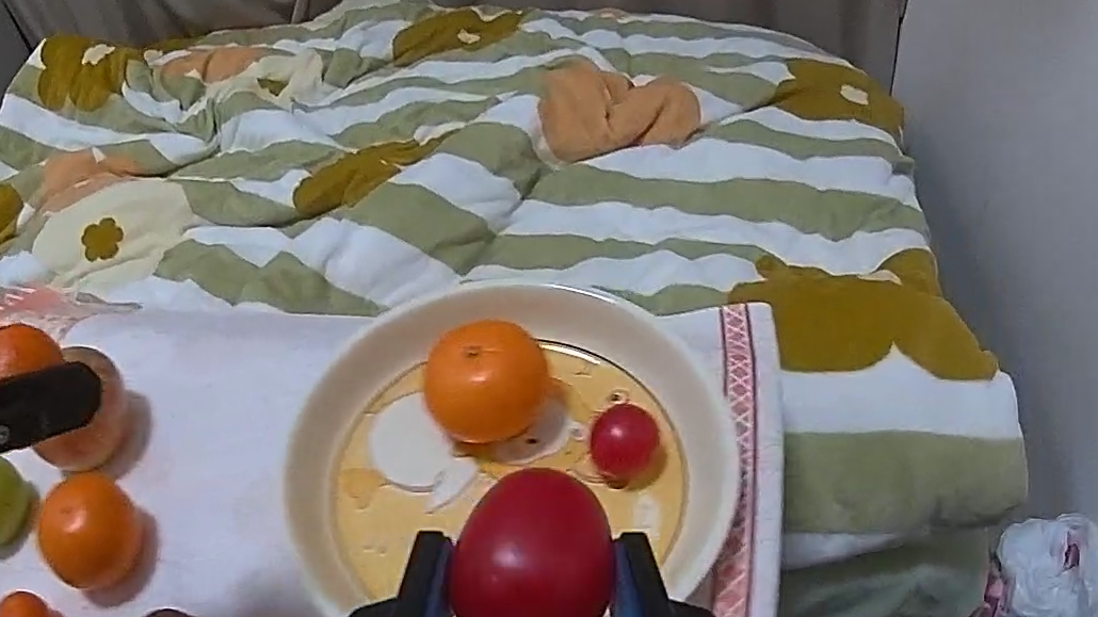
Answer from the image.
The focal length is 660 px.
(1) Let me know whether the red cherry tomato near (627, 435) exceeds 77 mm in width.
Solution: No
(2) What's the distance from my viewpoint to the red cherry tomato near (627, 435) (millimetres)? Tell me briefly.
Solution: Close to 279 mm.
